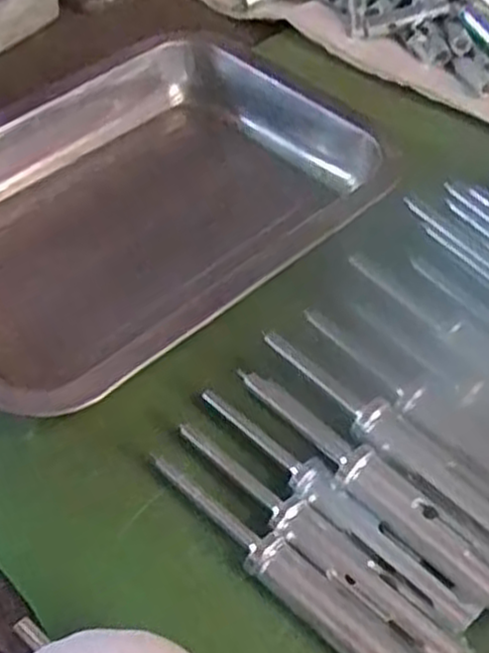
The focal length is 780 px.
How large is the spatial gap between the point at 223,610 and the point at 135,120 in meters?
0.308

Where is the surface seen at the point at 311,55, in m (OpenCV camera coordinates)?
(0.042, -0.172, 0.529)

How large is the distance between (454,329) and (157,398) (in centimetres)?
13.6

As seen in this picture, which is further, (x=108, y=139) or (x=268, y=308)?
(x=108, y=139)

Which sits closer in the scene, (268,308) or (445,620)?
(445,620)

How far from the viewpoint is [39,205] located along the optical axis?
44.4 cm

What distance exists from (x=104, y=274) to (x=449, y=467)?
0.200m

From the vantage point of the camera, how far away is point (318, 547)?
0.996 ft

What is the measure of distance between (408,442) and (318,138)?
20.5 centimetres

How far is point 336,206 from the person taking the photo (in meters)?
0.402

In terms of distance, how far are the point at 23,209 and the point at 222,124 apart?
13.3 centimetres

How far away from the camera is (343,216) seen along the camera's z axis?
1.310 ft

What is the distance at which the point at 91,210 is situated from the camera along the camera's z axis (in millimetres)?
442

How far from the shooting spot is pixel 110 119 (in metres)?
0.479

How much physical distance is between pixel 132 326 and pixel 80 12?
0.297 meters

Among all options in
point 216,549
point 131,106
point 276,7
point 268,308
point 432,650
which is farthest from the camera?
point 276,7

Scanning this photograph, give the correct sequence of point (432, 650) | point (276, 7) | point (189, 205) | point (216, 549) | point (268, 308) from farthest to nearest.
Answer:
point (276, 7)
point (189, 205)
point (268, 308)
point (216, 549)
point (432, 650)

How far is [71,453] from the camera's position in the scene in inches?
13.12

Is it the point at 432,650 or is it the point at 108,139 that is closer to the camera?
the point at 432,650

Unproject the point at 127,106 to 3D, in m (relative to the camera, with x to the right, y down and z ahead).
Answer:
(-0.072, -0.132, 0.484)

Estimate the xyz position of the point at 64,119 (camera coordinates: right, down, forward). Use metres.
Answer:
(-0.105, -0.120, 0.463)

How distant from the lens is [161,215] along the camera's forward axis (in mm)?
436

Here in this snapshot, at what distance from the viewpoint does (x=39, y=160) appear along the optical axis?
17.81 inches
